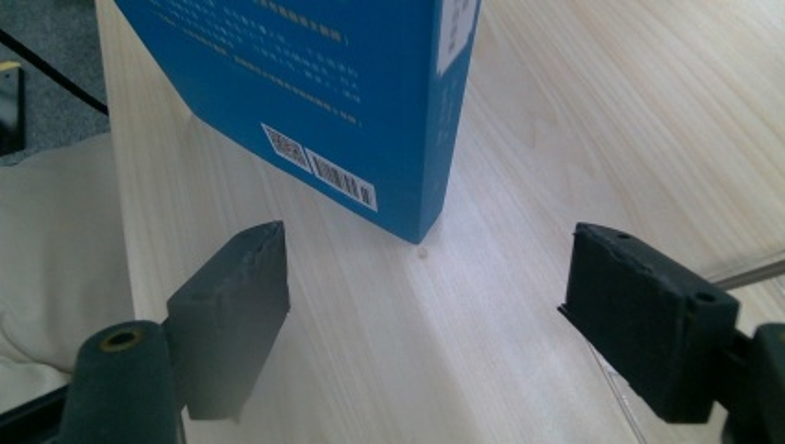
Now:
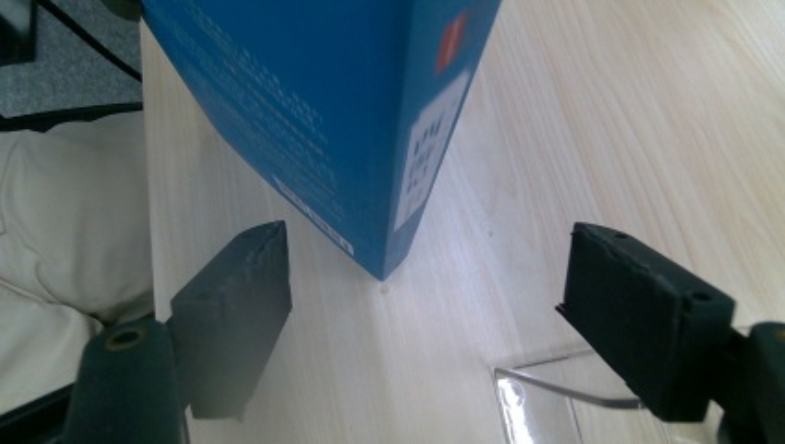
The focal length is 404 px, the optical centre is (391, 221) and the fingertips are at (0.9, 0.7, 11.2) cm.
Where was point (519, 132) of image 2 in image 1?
[542, 57]
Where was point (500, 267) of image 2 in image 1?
[559, 202]
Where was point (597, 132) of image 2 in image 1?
[631, 42]
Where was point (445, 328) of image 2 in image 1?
[509, 286]
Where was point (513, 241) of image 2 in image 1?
[568, 171]
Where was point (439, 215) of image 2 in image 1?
[472, 159]
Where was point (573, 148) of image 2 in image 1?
[608, 63]
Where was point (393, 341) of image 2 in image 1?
[446, 314]
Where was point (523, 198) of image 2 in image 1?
[566, 124]
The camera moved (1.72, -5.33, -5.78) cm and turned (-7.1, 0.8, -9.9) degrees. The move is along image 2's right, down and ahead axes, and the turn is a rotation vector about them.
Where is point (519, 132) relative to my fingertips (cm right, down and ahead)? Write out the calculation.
Match in image 1: (542, 57)
Lens distortion: small
Corrected for the turn = (542, 57) rotated by (7.1, -0.8, 9.9) degrees = (576, 27)
Shift in y = 27 - 132 = -105 px
Pixels from centre = 27 - 221 = -194 px
Depth = (focal length * move down - pixels from centre * move ahead) / shift = (404 * (-5.33) - (-194) * (-5.78)) / (-105) = (-2153.32 - 1121.32) / (-105) = -3274.64 / (-105) = 31.2 cm
Right of the camera = (x - centre x) * depth / focal length = (519 - 391) * 31.2 / 404 = 9.9 cm
Down from the camera = (y - centre y) * depth / focal length = (132 - 221) * 31.2 / 404 = -6.9 cm
Offset = (right, down, depth) - fingertips = (9.9, -6.9, 31.2) - (0.9, 0.7, 11.2) = (9.0, -7.6, 20.0) cm
Would the fingertips close on that exact spot? no
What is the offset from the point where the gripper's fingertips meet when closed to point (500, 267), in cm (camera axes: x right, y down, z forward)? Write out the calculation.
Match in image 1: (559, 202)
Lens distortion: small
Corrected for the turn = (559, 202) rotated by (7.1, -0.8, 9.9) degrees = (559, 181)
Shift in y = 181 - 267 = -86 px
Pixels from centre = 181 - 221 = -40 px
Depth = (focal length * move down - pixels from centre * move ahead) / shift = (404 * (-5.33) - (-40) * (-5.78)) / (-86) = (-2153.32 - 231.2) / (-86) = -2384.52 / (-86) = 27.7 cm
Right of the camera = (x - centre x) * depth / focal length = (500 - 391) * 27.7 / 404 = 7.5 cm
Down from the camera = (y - centre y) * depth / focal length = (267 - 221) * 27.7 / 404 = 3.2 cm
Offset = (right, down, depth) - fingertips = (7.5, 3.2, 27.7) - (0.9, 0.7, 11.2) = (6.6, 2.5, 16.5) cm
Would the fingertips close on that exact spot? no
